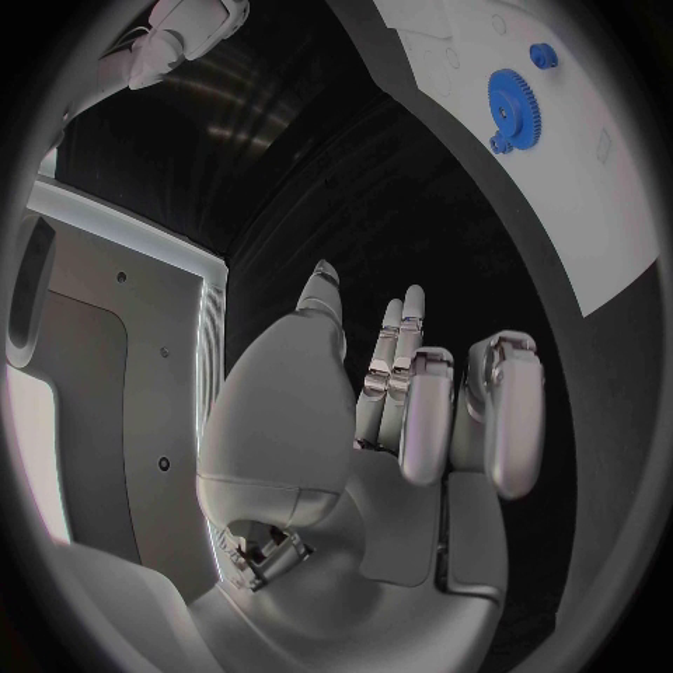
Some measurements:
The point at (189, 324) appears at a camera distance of 40.7 in.
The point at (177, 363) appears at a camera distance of 36.4 in.
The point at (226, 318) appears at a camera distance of 46.0 in.
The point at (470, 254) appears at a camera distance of 15.6 in.
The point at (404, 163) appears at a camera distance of 20.6 in.
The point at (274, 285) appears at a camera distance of 33.6 in.
